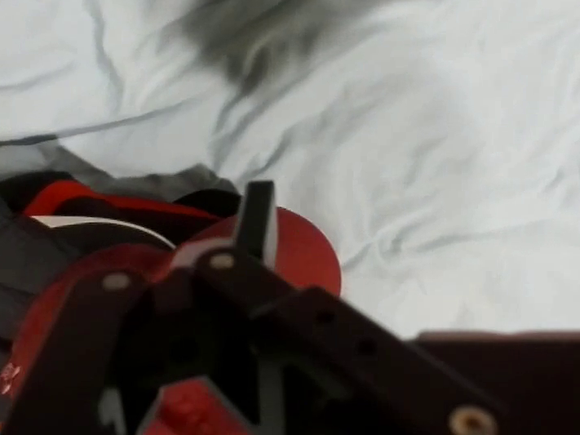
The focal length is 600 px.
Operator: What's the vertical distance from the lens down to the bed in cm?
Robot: Roughly 48.3 cm.
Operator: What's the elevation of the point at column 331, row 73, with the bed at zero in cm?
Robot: Roughly 0.0 cm.
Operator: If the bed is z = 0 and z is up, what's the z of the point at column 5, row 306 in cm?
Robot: Roughly 12.2 cm.
